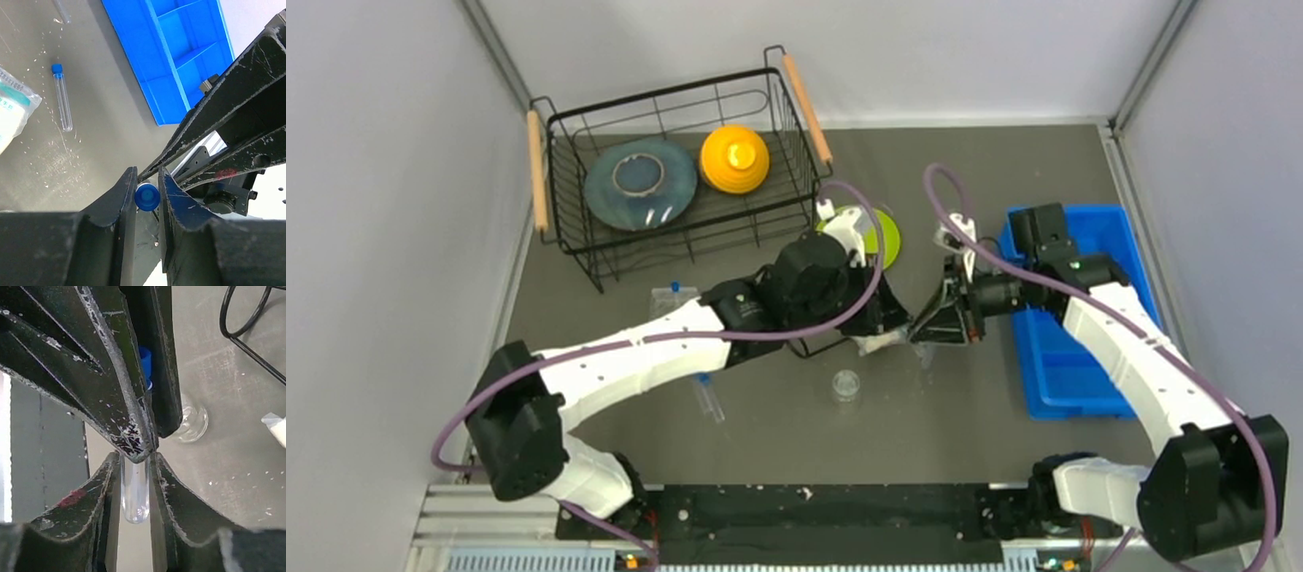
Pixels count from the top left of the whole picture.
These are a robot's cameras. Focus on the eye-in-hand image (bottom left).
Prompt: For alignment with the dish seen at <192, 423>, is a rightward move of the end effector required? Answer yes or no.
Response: yes

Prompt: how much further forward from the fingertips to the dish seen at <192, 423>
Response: 5.1 inches

